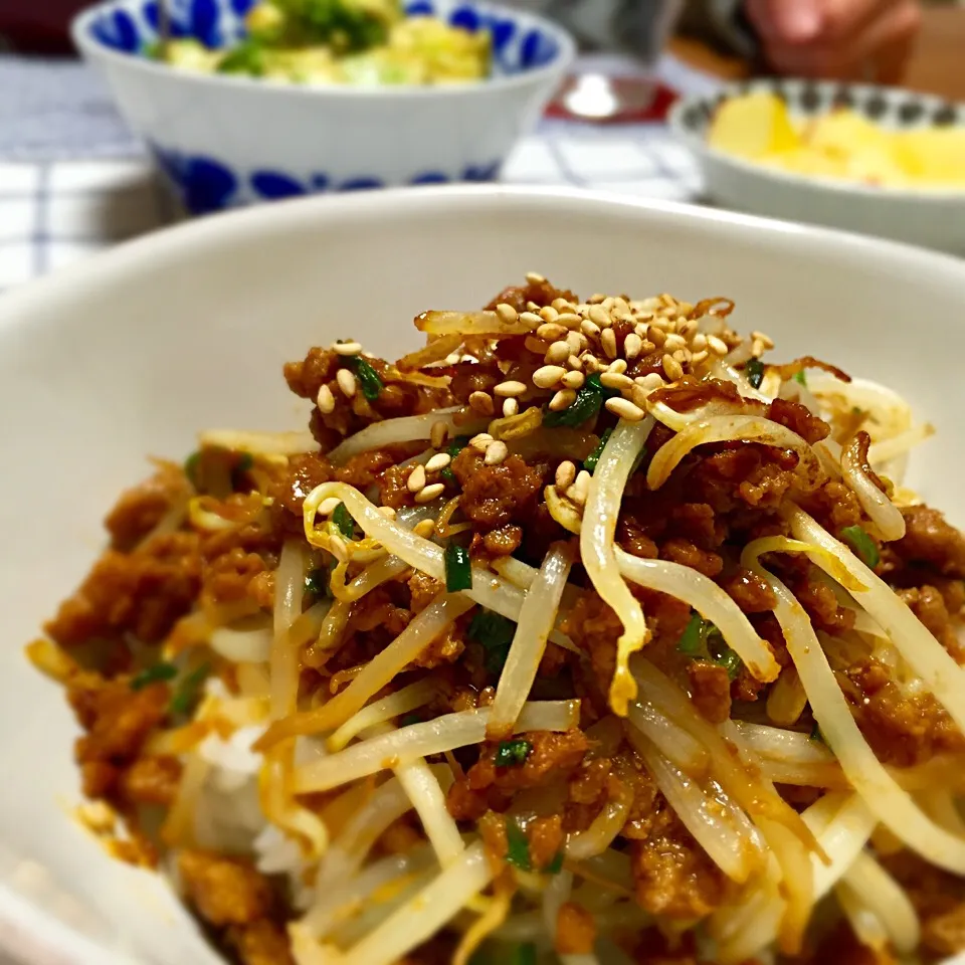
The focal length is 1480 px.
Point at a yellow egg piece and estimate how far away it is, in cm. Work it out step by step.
Pixel: (753, 127)
Opposite edges: (711, 127), (793, 127)
Apparent span = 793 - 711 = 82 px
Real span ≈ 2.6 cm
Depth = focal length × real span / apparent span = 1480 × 2.6 / 82 = 46.9 cm
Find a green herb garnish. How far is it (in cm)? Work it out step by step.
Pixel: (581, 404)
Opposite edges: (548, 427), (615, 389)
Apparent span = √((615 - 548)² + (427 - 389)²) = 77 px
Real span ≈ 1.1 cm
Depth = focal length × real span / apparent span = 1480 × 1.1 / 77 = 21.1 cm
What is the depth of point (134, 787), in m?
0.247
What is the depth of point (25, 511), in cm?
24.8
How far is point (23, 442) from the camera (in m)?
0.248
